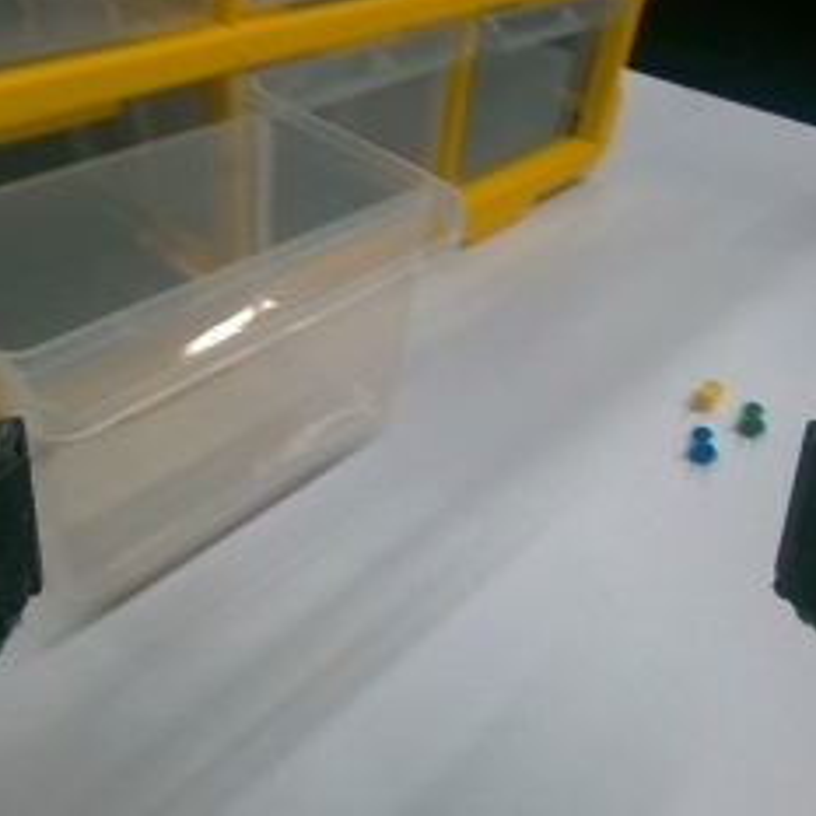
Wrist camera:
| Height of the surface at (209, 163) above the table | 9 cm |
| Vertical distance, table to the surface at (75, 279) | 7 cm |
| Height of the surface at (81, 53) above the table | 12 cm |
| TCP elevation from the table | 10 cm |
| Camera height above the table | 18 cm |
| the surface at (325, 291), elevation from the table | 9 cm |
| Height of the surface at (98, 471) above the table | 6 cm |
